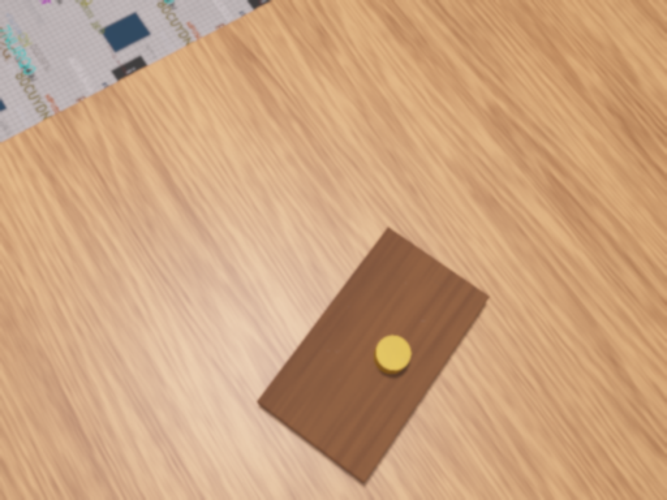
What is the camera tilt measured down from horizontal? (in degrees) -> Roughly 71 degrees.
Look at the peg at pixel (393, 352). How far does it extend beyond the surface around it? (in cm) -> Roughly 1 cm.
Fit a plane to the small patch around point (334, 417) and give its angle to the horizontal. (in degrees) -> Roughly 0 degrees.
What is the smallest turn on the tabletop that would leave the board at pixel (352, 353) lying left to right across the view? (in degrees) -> Roughly 54 degrees.
